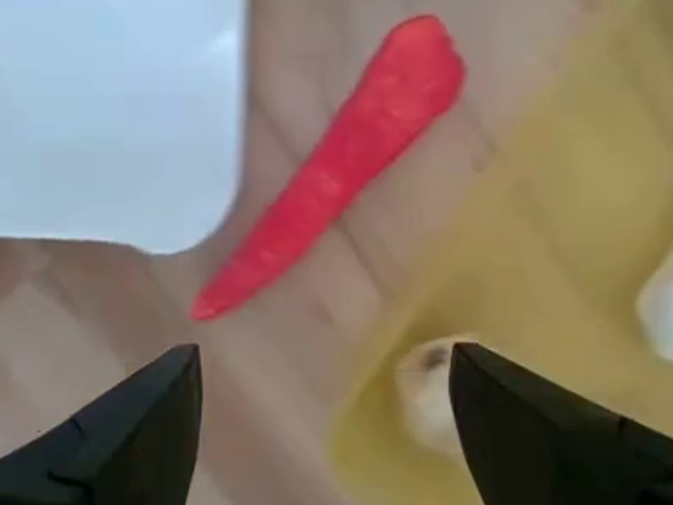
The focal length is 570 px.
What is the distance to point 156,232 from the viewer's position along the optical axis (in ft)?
0.793

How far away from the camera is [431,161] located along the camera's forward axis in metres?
0.248

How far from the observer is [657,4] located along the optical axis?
0.249 m

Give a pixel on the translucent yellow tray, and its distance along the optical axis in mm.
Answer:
(585, 218), 253 mm

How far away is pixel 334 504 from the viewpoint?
0.257 m

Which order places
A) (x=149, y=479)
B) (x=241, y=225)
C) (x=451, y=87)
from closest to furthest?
(x=149, y=479) → (x=451, y=87) → (x=241, y=225)

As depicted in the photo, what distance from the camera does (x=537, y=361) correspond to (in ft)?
0.842

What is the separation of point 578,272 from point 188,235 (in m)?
0.166

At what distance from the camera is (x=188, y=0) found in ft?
0.771

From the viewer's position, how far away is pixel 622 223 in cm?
25.4

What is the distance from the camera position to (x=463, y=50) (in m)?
0.246

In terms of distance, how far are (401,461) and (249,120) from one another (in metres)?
0.162

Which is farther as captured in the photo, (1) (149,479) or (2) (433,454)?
(2) (433,454)

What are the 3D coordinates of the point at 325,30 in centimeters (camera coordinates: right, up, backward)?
(-0.5, 9.1, -24.2)

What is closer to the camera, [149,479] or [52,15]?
[149,479]

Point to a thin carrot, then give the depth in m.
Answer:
[332, 161], 0.217 m

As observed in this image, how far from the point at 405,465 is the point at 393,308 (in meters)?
0.071

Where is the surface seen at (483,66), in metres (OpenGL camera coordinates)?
(0.059, 0.076, -0.247)

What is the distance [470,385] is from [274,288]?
0.516 feet
